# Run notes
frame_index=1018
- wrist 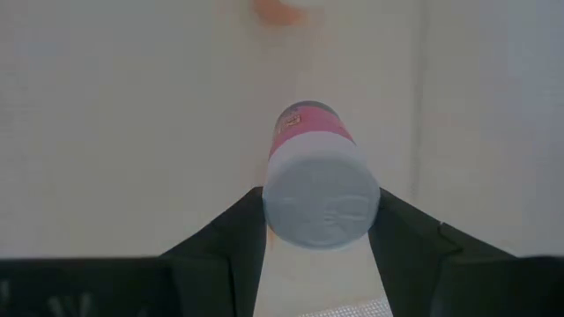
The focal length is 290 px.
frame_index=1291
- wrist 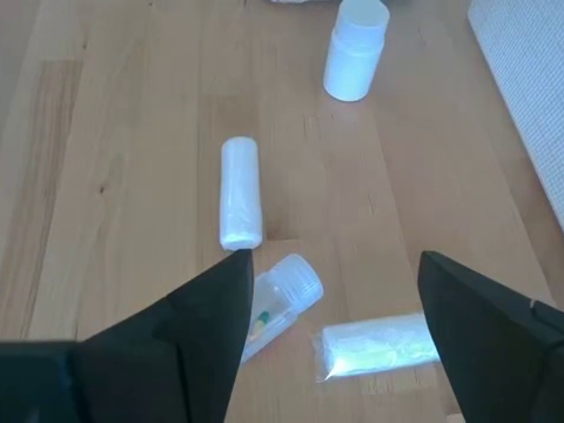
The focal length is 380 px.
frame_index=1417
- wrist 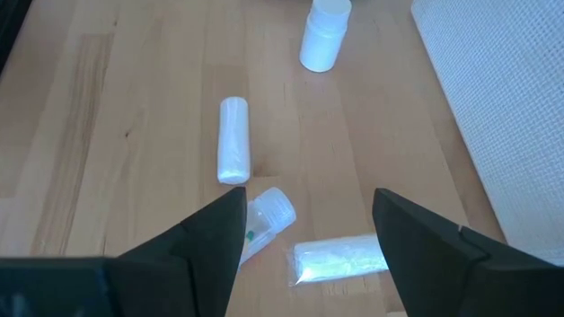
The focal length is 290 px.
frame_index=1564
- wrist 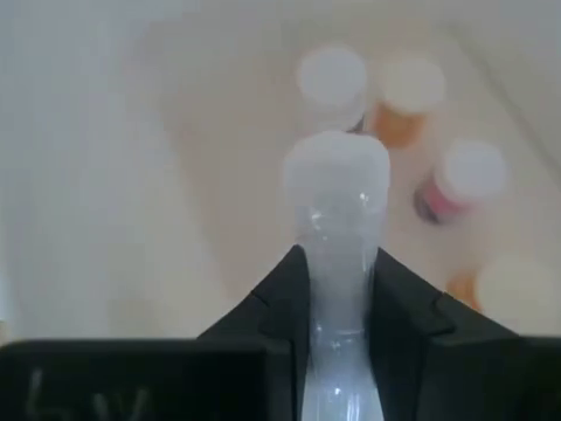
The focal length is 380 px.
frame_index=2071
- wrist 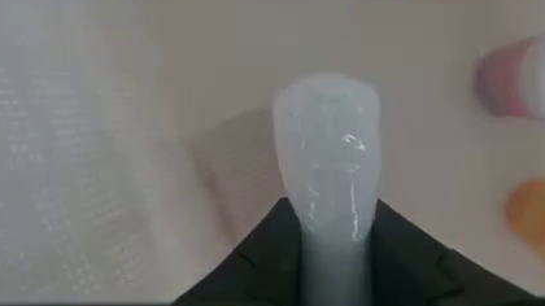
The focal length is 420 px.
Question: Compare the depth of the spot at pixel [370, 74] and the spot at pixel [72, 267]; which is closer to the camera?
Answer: The spot at pixel [370, 74].

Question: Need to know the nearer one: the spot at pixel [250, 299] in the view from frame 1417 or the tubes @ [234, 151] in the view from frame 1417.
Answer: The spot at pixel [250, 299] in the view from frame 1417.

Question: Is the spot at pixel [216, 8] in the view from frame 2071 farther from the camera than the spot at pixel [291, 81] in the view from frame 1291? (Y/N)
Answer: N.

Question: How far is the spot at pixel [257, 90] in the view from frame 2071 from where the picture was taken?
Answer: 24.8 centimeters.

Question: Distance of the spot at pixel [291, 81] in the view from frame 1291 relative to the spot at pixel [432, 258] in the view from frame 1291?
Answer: 25.6 centimeters.

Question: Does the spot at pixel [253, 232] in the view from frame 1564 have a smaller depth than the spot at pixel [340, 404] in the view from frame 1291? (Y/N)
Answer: N.

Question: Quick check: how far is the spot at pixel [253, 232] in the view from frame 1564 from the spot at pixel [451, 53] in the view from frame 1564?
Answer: 24.9 centimeters.

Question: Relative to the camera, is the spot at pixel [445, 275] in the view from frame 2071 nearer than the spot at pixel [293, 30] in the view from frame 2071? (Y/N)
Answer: Y.

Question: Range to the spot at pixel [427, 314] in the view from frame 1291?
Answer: 9.9 centimeters.

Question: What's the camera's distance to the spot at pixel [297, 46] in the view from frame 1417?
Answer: 33.0 centimeters.

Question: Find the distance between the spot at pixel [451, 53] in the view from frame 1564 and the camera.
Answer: 35.0 centimeters.

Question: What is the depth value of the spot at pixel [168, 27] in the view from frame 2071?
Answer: 25.4 centimeters.

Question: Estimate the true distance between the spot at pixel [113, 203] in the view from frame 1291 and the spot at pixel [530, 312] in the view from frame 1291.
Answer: 25.0 centimeters.

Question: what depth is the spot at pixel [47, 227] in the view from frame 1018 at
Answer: 19.8 centimeters.

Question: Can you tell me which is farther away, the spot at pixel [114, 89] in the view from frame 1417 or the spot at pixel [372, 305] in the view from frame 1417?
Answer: The spot at pixel [114, 89] in the view from frame 1417.

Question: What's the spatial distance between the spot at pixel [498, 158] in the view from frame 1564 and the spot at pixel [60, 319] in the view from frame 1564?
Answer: 34.8 centimeters.

